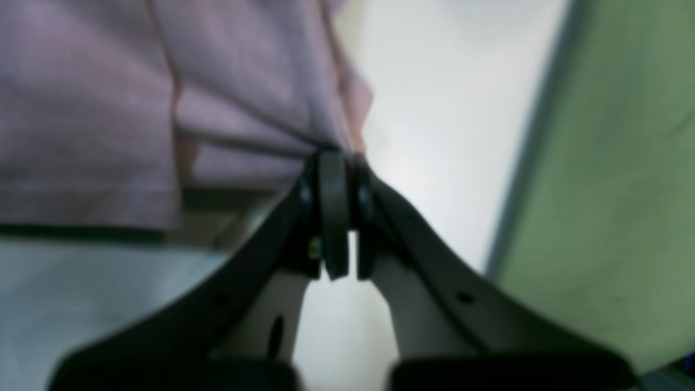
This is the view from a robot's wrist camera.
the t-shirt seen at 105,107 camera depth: 10cm.
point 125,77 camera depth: 11cm.
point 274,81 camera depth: 12cm.
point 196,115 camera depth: 11cm.
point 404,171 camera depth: 16cm.
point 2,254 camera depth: 11cm.
